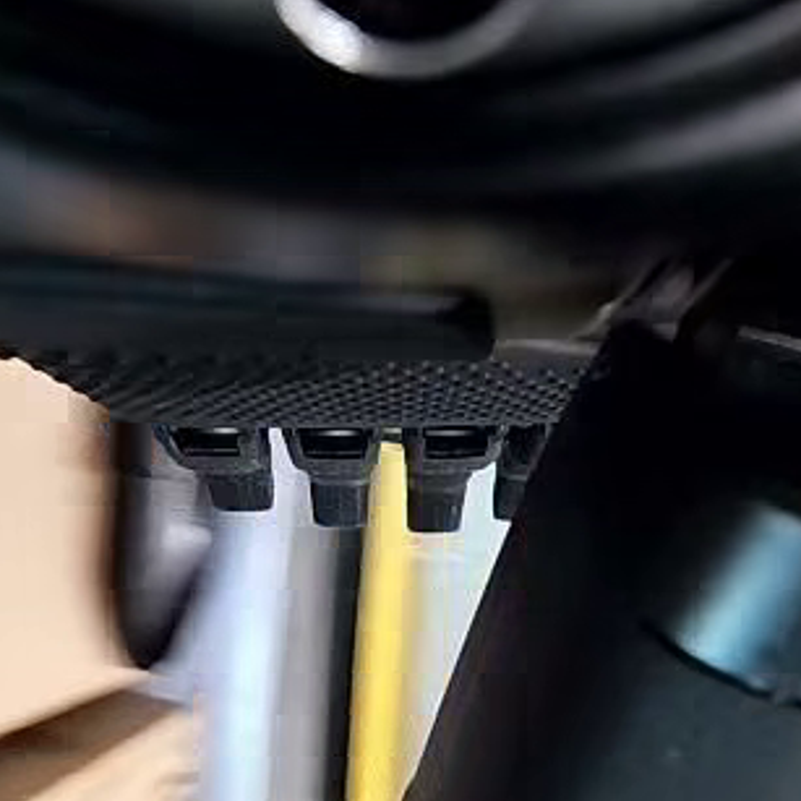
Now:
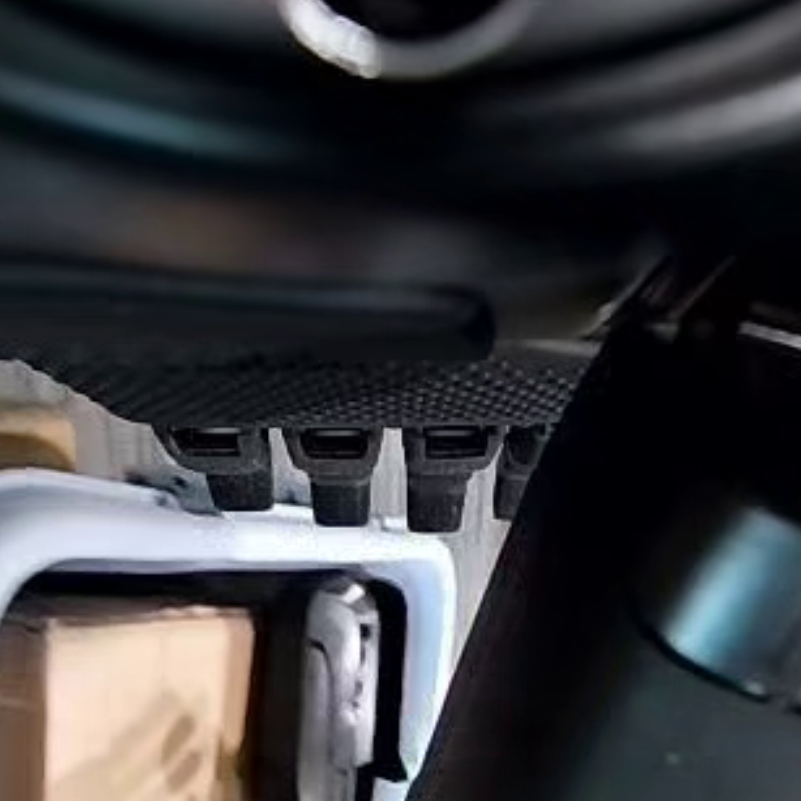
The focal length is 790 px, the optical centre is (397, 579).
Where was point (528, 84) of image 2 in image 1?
on the gripper
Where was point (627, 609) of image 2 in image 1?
on the gripper
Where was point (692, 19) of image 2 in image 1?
on the gripper
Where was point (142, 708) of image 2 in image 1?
out of view
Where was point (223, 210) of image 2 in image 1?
on the gripper
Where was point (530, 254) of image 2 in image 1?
on the gripper
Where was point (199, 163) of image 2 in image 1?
on the gripper
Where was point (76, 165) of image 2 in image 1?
on the gripper
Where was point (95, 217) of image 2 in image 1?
on the gripper
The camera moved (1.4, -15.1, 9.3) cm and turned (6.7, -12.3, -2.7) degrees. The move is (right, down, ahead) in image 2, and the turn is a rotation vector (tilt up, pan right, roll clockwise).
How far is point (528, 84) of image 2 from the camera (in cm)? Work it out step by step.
Same point in image 1: it moves with the camera, so can't triangulate
Depth by eye ≈ 4.0 cm
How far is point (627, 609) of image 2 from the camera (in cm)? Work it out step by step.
Same point in image 1: it moves with the camera, so can't triangulate
Depth by eye ≈ 5.3 cm
